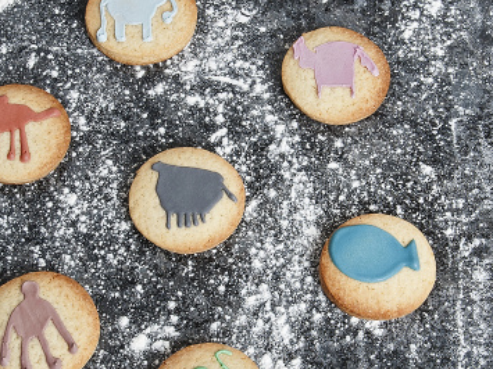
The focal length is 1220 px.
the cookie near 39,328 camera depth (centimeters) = 61.3
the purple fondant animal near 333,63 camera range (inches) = 25.4
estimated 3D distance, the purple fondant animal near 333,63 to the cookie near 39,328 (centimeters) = 20.6
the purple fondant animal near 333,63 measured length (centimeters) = 4.7
